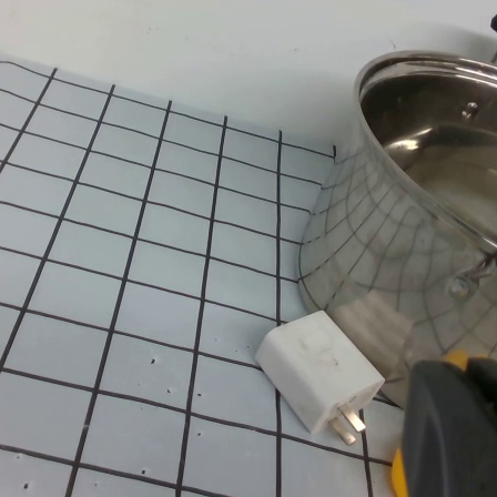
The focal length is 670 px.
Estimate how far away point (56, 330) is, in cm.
36.0
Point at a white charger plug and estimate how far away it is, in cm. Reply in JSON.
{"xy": [323, 372], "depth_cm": 34.6}
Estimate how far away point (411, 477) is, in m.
0.110
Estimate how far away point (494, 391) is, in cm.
9.8
